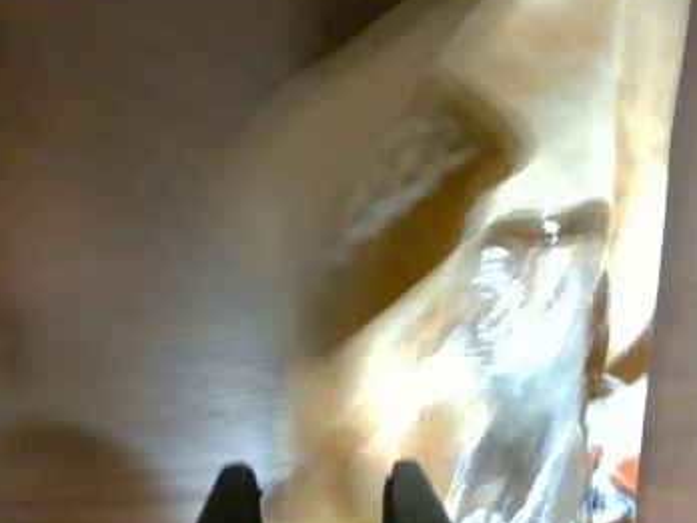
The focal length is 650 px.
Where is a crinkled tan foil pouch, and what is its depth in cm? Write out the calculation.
Pixel: (451, 207)
Edges: (250, 234), (656, 287)
Span in the image = sqrt((656 - 250)^2 + (287 - 234)^2) = 409 px
Physical span: about 8.7 cm
Distance from the camera = focal length * physical span / span in the image = 650 * 8.7 / 409 = 13.8 cm
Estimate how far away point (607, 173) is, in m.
0.12
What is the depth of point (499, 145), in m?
0.12
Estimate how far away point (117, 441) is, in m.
0.19
